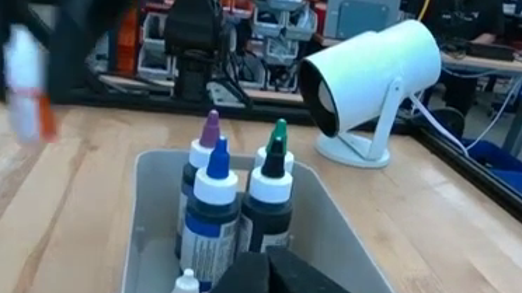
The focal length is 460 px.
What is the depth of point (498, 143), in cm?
300.7
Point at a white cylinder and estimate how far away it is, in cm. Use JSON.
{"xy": [348, 72], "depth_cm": 53.7}
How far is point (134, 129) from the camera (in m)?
0.609
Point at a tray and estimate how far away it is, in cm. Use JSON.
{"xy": [326, 244], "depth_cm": 32.1}
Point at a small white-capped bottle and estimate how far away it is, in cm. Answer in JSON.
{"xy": [32, 121], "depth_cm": 19.9}
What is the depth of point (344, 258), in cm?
29.2
